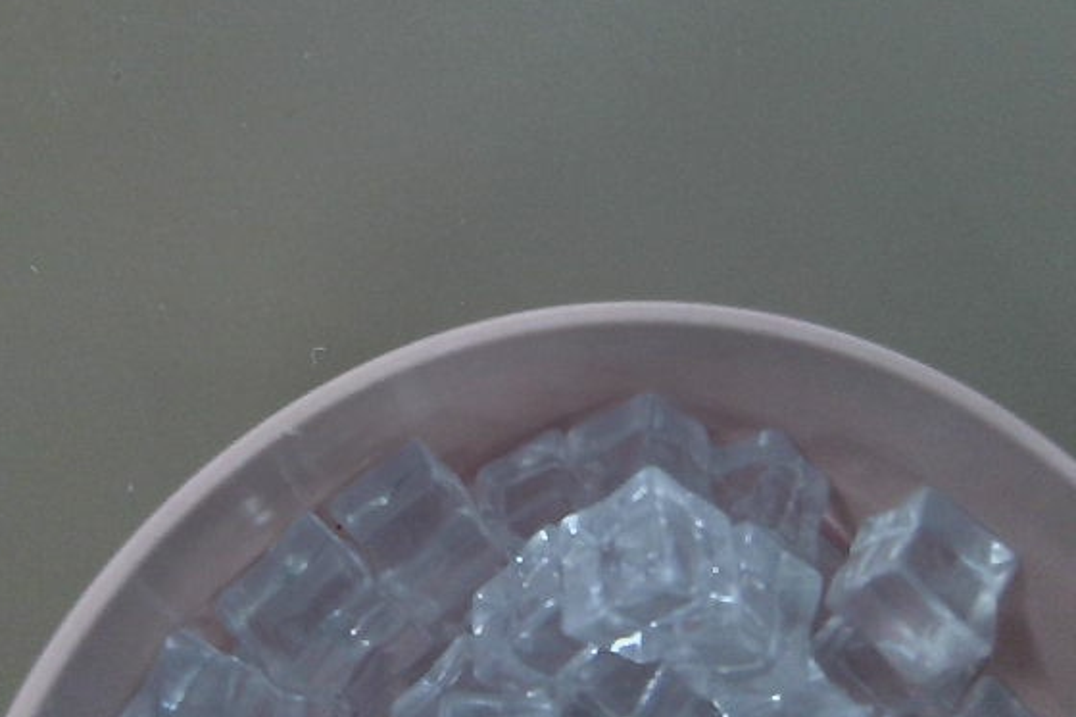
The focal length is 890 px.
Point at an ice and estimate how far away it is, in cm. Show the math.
Location: (925, 577)
Endpoints: (876, 648), (979, 524)
Apparent size = sqrt((979 - 876)^2 + (648 - 524)^2) = 161 px
Real size: about 2.8 cm
Distance = focal length * real size / apparent size = 890 * 2.8 / 161 = 15.5 cm
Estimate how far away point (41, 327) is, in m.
0.227
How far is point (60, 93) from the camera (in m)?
0.241
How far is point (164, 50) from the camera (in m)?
0.247
